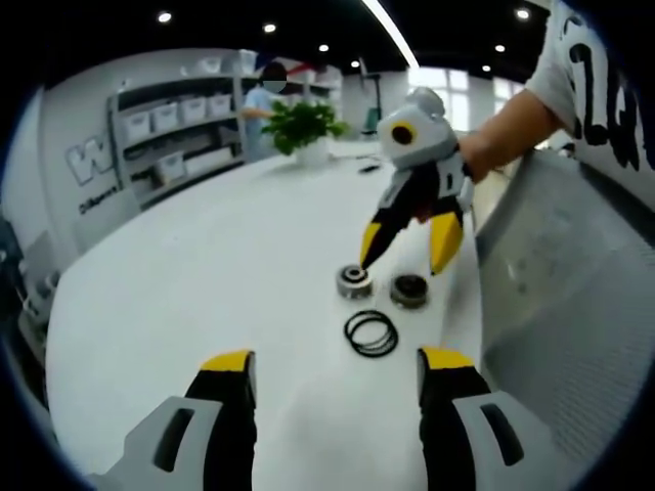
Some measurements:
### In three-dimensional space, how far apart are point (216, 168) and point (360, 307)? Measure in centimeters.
253.5cm

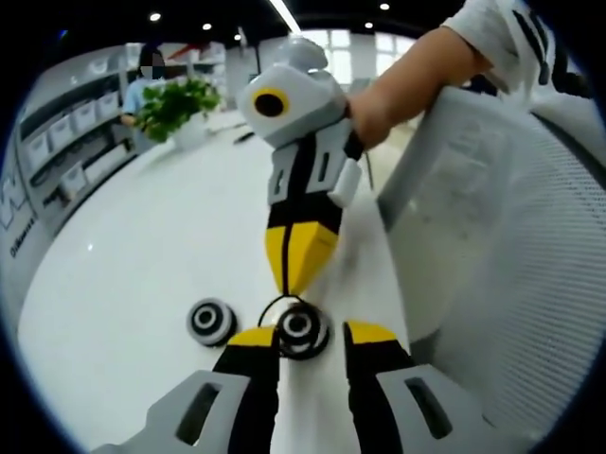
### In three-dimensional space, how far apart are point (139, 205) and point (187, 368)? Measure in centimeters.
39.8cm

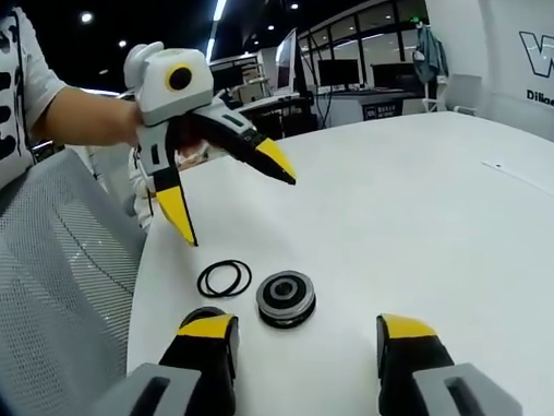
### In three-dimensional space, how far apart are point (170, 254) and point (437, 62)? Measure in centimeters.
245.0cm

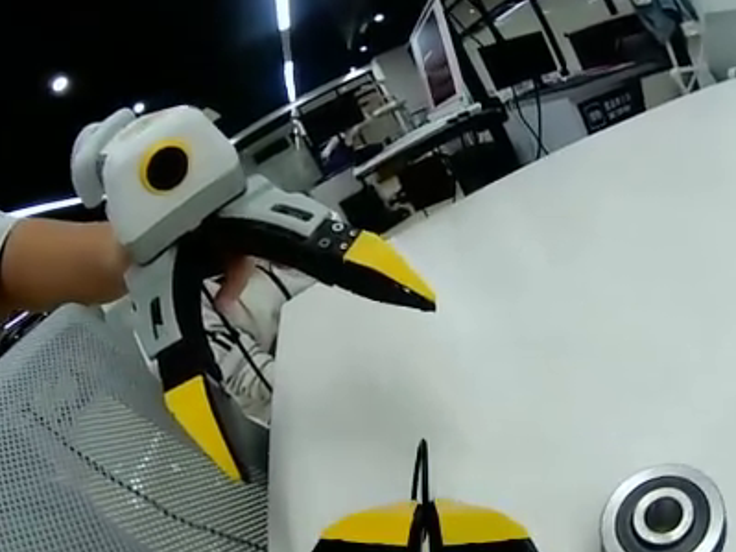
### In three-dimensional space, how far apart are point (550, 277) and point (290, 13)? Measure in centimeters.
365.1cm

